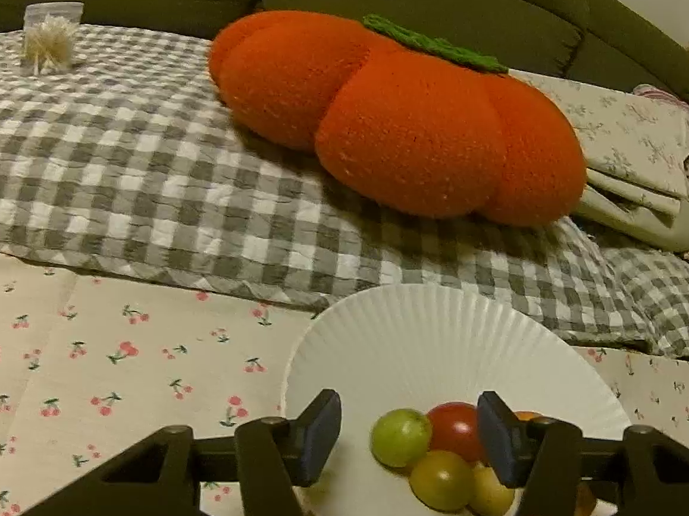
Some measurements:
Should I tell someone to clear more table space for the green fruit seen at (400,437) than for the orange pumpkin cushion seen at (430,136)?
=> no
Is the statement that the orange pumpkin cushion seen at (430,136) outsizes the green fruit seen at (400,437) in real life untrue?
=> no
